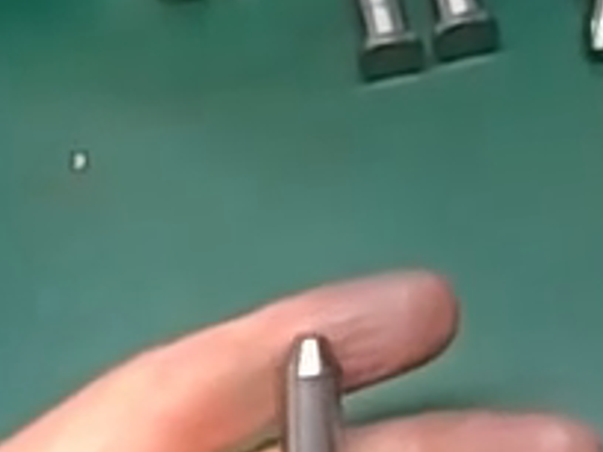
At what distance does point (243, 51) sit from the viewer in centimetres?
32.7

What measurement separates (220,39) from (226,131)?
0.02m

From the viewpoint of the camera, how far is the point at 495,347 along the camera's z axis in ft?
0.98

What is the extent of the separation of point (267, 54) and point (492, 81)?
0.134 ft

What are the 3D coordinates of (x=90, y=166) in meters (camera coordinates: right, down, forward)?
(-0.037, -0.010, 0.322)

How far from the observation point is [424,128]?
316 millimetres

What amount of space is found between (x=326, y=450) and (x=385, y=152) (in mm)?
86

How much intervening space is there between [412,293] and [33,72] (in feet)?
0.37

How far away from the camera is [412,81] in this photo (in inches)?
12.57

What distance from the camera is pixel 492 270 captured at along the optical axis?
30.5cm

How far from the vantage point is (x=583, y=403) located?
0.29 m

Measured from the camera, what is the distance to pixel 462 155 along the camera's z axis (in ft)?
1.03

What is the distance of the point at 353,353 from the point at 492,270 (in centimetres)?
6.7

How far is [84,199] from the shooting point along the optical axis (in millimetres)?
321

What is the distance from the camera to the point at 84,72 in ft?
1.09

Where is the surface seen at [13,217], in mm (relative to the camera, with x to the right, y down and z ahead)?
(-50, -2, 322)

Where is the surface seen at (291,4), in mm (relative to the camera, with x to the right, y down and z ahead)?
(-2, -40, 328)
